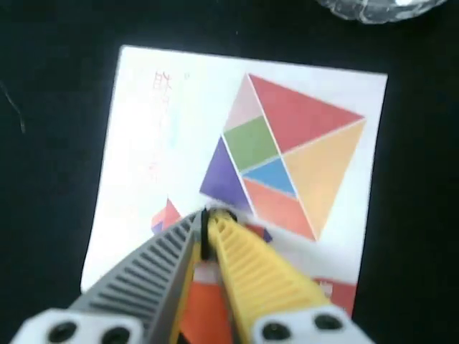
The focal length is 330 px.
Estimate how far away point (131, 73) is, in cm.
15.2
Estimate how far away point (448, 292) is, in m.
0.14
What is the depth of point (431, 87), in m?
0.14
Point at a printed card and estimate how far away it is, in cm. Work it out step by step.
Location: (144, 143)
Endpoints: (102, 168), (368, 197)
Size in pixels = sqrt((368 - 102)**2 + (197 - 168)**2) = 268 px
True size ~ 12.1 cm
Depth = focal length * true size / size in pixels = 330 * 12.1 / 268 = 14.9 cm
